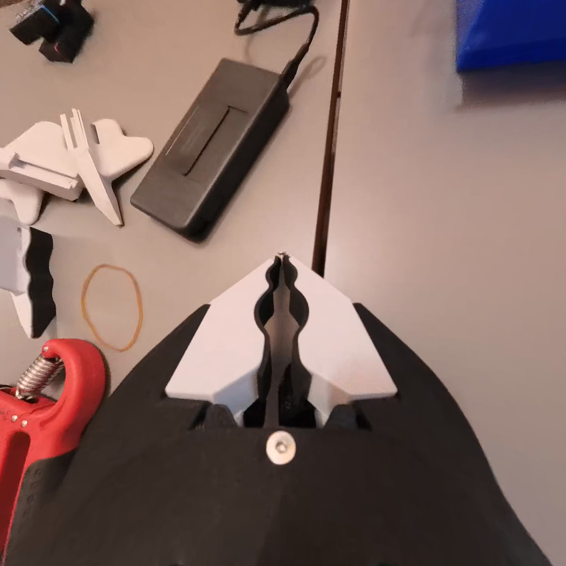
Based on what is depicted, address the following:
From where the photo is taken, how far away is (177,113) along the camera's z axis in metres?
0.20

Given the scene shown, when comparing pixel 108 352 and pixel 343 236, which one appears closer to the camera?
pixel 343 236

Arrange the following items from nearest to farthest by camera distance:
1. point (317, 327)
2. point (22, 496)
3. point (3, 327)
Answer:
point (317, 327)
point (22, 496)
point (3, 327)

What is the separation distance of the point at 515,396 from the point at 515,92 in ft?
0.56

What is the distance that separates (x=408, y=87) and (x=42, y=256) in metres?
0.31

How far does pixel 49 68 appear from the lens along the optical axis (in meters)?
0.26

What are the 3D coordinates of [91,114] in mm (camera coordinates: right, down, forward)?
(-185, -162, 229)

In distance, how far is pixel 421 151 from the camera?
5.81 inches

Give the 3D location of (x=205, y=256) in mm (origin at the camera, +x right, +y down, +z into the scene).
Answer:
(-55, -19, 169)

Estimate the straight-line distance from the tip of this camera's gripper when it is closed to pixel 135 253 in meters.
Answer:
0.12

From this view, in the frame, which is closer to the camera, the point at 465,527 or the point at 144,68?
the point at 465,527

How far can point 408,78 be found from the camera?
158 mm

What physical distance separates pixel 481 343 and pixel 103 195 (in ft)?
0.89

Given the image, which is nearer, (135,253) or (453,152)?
(453,152)

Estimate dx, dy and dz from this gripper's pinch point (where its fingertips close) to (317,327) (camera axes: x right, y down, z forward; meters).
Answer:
(0.012, 0.031, -0.068)

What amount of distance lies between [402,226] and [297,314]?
0.291 feet

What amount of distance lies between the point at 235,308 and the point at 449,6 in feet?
0.81

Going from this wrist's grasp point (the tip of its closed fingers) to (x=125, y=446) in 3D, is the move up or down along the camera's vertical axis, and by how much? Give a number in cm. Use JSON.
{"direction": "down", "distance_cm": 5.2}

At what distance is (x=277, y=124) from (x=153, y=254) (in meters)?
0.13

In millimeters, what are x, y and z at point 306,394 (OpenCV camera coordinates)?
(7, 34, 73)

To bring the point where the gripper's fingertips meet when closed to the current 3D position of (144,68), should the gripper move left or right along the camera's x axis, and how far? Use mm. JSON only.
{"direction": "left", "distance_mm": 130}

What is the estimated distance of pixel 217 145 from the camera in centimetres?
16.0

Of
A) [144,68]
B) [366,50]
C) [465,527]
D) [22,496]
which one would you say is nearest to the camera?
[465,527]

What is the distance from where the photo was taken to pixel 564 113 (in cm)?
13.3

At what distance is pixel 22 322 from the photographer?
178 mm

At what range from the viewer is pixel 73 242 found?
0.20 meters

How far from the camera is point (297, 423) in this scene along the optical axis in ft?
0.44
